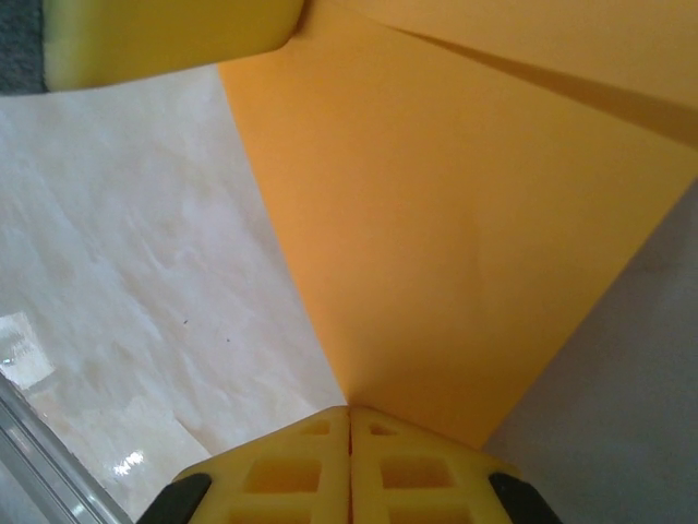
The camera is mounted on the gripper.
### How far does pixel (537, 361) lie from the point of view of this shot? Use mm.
Roughly 69 millimetres

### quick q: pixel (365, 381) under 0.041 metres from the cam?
No

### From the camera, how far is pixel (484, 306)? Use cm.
Roughly 7.1 centimetres

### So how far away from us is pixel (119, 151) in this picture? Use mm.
Roughly 113 millimetres

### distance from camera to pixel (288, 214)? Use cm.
Roughly 8.8 centimetres

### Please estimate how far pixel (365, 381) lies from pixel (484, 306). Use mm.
Roughly 31 millimetres

